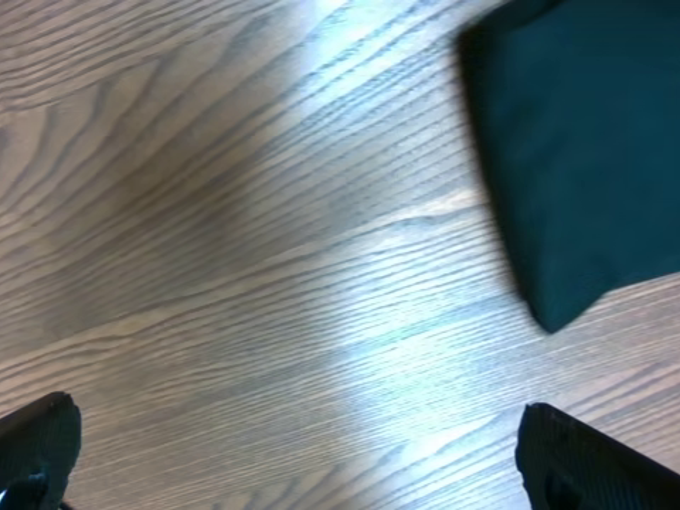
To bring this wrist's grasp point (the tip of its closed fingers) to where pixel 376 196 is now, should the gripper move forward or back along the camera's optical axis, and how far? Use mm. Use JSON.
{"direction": "forward", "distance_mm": 163}

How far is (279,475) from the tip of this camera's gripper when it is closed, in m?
0.263

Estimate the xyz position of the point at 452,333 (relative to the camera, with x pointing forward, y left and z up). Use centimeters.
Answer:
(29.7, -7.0, -5.0)

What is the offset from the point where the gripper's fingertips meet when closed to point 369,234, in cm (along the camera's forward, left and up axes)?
(17.1, -2.5, 4.6)

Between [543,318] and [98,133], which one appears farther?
[543,318]

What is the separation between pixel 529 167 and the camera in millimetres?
260

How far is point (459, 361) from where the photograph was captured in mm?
305

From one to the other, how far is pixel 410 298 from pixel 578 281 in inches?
4.01

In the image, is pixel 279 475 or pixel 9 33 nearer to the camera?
pixel 9 33

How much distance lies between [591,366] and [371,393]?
14.7 cm

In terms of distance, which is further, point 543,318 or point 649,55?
point 543,318

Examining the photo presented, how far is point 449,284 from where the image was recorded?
283mm

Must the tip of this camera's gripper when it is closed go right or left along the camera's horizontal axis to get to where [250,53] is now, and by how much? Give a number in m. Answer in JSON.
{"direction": "left", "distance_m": 0.036}

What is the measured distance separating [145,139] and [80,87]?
0.039 meters

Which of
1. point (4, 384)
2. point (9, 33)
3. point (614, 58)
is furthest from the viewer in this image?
point (4, 384)

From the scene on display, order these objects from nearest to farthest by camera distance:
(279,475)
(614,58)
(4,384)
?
(614,58) → (4,384) → (279,475)

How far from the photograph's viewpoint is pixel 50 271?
0.826ft

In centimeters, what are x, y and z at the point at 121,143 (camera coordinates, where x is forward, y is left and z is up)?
(23.2, 11.5, 5.8)

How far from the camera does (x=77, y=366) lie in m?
0.276

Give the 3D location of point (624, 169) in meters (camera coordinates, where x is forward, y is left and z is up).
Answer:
(0.265, -0.156, 0.047)

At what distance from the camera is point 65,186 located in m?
0.236

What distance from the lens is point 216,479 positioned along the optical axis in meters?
0.320

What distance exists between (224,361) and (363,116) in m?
0.169

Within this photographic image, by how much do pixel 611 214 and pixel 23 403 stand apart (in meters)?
0.379

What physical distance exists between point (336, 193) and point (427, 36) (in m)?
0.090

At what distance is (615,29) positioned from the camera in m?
0.238

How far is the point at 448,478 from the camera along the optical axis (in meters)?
0.342
